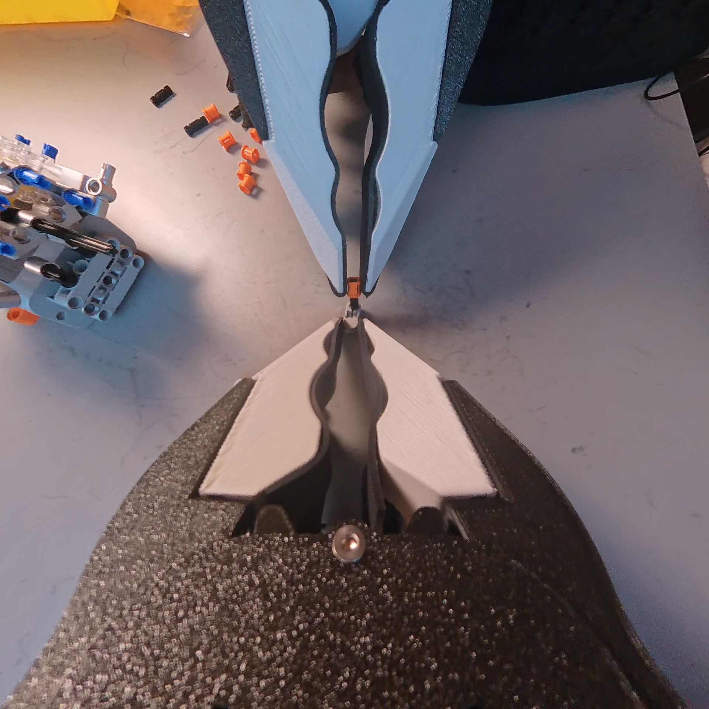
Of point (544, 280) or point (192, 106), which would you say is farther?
point (192, 106)

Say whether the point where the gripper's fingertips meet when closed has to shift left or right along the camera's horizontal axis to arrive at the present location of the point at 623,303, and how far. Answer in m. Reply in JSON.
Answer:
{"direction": "right", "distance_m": 0.137}

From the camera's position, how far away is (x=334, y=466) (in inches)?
5.52

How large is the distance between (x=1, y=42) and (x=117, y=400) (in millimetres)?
291

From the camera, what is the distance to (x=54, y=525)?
5.47 inches

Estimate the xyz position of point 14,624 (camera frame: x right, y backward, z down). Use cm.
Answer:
(-14.9, -13.0, 11.8)

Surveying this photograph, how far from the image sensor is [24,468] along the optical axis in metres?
0.15

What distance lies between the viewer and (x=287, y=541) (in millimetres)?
52

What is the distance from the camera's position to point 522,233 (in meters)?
0.16

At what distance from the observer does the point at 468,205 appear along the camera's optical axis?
0.17 m

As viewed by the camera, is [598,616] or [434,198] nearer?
[598,616]

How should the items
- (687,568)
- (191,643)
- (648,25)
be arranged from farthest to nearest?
(648,25)
(687,568)
(191,643)

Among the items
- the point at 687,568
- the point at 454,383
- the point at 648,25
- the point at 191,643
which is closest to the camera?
the point at 191,643

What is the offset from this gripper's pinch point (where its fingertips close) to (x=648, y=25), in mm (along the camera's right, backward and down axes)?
(165, -15, -171)

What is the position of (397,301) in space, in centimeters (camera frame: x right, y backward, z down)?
(2.3, -15.8, -2.8)

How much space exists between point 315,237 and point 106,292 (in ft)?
0.37

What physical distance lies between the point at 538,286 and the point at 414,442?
0.13 metres

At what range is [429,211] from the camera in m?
0.17

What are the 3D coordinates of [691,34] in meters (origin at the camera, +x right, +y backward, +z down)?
(0.192, -0.169, -0.183)

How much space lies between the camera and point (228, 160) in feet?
0.60

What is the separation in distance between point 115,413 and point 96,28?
28.0 cm

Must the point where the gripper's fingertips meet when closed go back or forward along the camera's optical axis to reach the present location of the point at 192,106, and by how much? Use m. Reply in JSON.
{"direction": "forward", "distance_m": 0.042}

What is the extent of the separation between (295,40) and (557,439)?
0.600ft

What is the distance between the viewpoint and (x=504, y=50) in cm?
16.9

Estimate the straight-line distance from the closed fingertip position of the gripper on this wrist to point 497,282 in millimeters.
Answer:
80

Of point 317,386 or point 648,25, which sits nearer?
point 317,386

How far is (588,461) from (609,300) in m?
0.08
